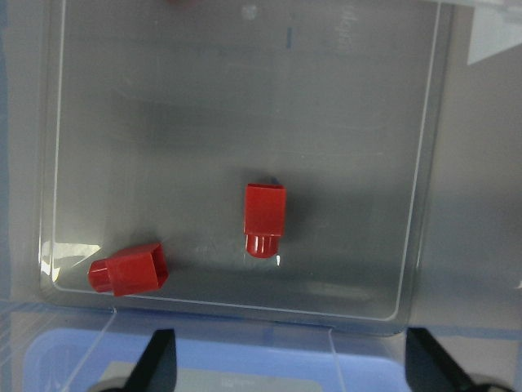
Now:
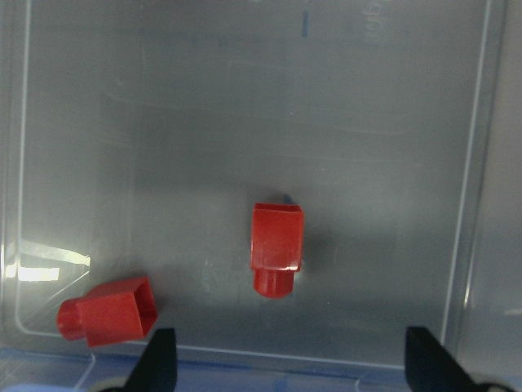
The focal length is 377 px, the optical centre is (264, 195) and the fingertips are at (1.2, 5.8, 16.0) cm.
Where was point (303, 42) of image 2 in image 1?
[287, 53]
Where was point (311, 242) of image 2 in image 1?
[294, 215]
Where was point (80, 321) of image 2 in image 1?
[108, 276]
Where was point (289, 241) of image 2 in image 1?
[275, 212]
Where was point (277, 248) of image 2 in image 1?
[265, 217]
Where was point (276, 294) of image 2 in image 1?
[264, 254]
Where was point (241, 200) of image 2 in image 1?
[236, 182]
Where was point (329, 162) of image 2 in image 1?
[307, 150]
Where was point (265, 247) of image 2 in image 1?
[255, 216]
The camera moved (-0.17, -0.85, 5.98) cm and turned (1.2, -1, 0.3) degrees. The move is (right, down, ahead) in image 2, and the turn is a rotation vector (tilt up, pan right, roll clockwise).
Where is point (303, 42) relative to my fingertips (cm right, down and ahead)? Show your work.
Same point in image 1: (287, 53)
Lens distortion: small
Corrected for the turn = (287, 53) rotated by (-1.2, 1, -0.3) degrees = (293, 62)
Parallax in y = 62 - 42 = 20 px
Pixels from centre = 62 - 195 = -133 px
Depth = (focal length * move down - pixels from centre * move ahead) / parallax = (377 * (-0.85) - (-133) * 5.98) / 20 = (-320.45 - (-795.34)) / 20 = 474.89 / 20 = 23.7 cm
Right of the camera = (x - centre x) * depth / focal length = (303 - 264) * 23.7 / 377 = 2.5 cm
Down from the camera = (y - centre y) * depth / focal length = (42 - 195) * 23.7 / 377 = -9.6 cm
Offset = (right, down, depth) - fingertips = (2.5, -9.6, 23.7) - (1.2, 5.8, 16.0) = (1.3, -15.4, 7.7) cm
Would the fingertips close on that exact spot? no
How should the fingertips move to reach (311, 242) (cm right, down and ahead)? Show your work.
Same point in image 1: (294, 215)
Lens distortion: small
Corrected for the turn = (294, 215) rotated by (-1.2, 1, -0.3) degrees = (301, 223)
Parallax in y = 223 - 242 = -19 px
Pixels from centre = 223 - 195 = 28 px
Depth = (focal length * move down - pixels from centre * move ahead) / parallax = (377 * (-0.85) - 28 * 5.98) / (-19) = (-320.45 - 167.44) / (-19) = -487.89 / (-19) = 25.7 cm
Right of the camera = (x - centre x) * depth / focal length = (311 - 264) * 25.7 / 377 = 3.2 cm
Down from the camera = (y - centre y) * depth / focal length = (242 - 195) * 25.7 / 377 = 3.2 cm
Offset = (right, down, depth) - fingertips = (3.2, 3.2, 25.7) - (1.2, 5.8, 16.0) = (2.0, -2.6, 9.7) cm
Would the fingertips close on that exact spot? no
